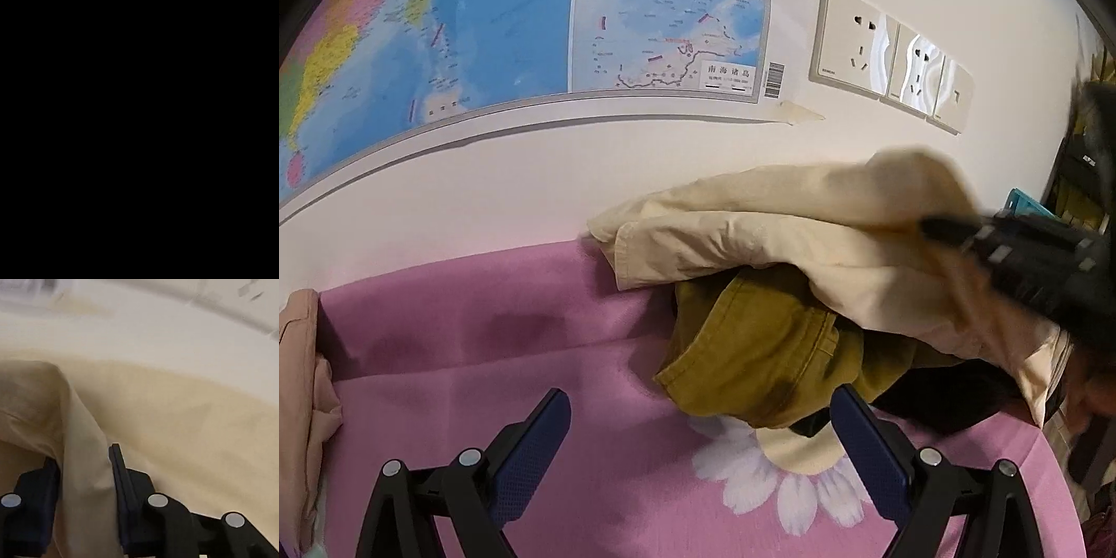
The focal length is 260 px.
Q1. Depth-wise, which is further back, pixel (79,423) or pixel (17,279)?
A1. pixel (17,279)

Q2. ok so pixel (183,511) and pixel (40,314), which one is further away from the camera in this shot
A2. pixel (40,314)

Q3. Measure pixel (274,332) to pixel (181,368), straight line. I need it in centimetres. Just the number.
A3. 10.4

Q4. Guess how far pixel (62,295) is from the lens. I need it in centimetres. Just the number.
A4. 20.4

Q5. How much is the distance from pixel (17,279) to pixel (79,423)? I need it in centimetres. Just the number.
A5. 17.3

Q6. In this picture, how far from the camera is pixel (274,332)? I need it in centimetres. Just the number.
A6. 22.0

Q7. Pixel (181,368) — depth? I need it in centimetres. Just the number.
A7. 24.2

